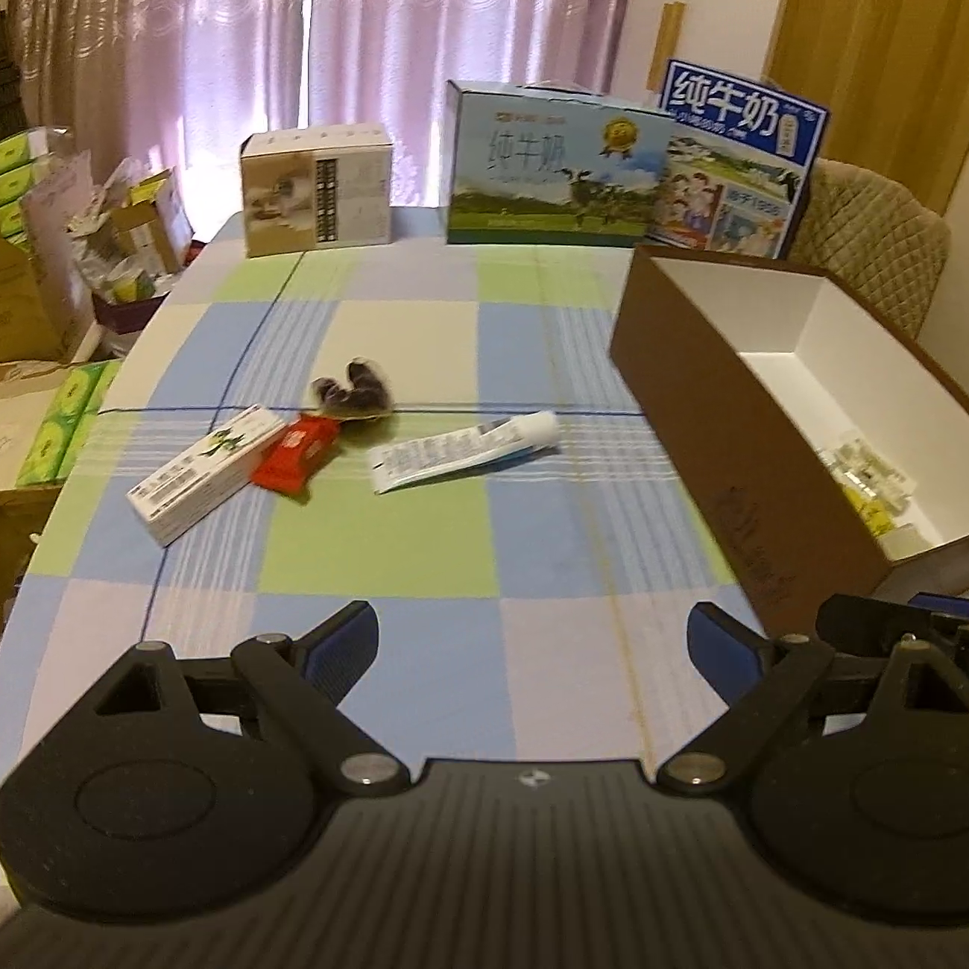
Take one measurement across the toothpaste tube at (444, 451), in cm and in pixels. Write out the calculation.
Physical size ≈ 13.8 cm
Endpoints: (371, 472), (557, 421)
Apparent size = sqrt((557 - 371)^2 + (472 - 421)^2) = 193 px
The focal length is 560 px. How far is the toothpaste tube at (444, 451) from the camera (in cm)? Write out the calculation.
Depth = focal length * physical size / apparent size = 560 * 13.8 / 193 = 40.0 cm
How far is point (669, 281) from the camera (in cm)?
39.4
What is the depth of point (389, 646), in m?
0.289
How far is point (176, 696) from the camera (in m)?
0.067
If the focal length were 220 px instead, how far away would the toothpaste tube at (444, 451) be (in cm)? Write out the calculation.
Depth = focal length * physical size / apparent size = 220 * 13.8 / 193 = 15.7 cm
